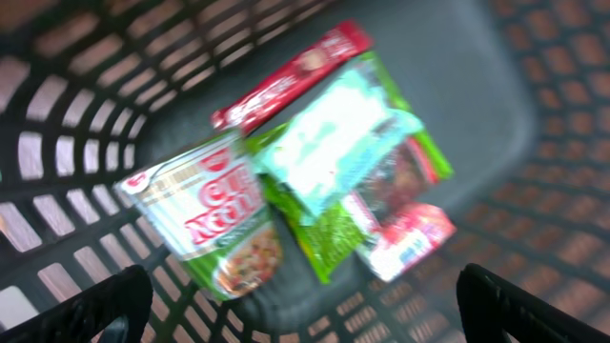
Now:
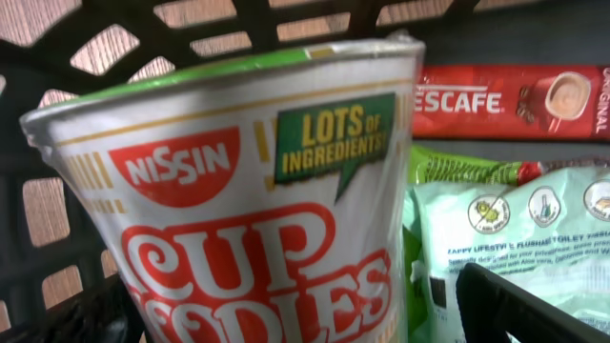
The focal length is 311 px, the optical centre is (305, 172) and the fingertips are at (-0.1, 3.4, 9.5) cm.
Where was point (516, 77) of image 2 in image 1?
[292, 65]
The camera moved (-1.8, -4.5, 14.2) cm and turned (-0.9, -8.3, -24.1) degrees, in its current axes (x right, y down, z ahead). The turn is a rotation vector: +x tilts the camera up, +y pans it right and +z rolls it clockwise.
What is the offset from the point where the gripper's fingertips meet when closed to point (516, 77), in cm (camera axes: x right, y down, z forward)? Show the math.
Match in image 1: (292, 65)
Lens distortion: small
Corrected for the turn = (292, 65) rotated by (0.9, 8.3, 24.1) degrees = (383, 72)
Shift in x = 383 - 516 = -133 px
Pixels from centre = 383 - 305 = 78 px
Depth = (focal length * move right - pixels from centre * move ahead) / shift = (311 * (-1.8) - 78 * 14.2) / (-133) = (-559.8 - 1107.6) / (-133) = -1667.4 / (-133) = 12.5 cm
Right of the camera ≈ 8.6 cm
Down from the camera ≈ -3.9 cm
From the fingertips = (right, down, depth) - fingertips = (8.6, -3.9, 12.5) - (-0.1, 3.4, 9.5) = (8.7, -7.3, 3.0) cm
If I closed now, would that point be between the fingertips? no
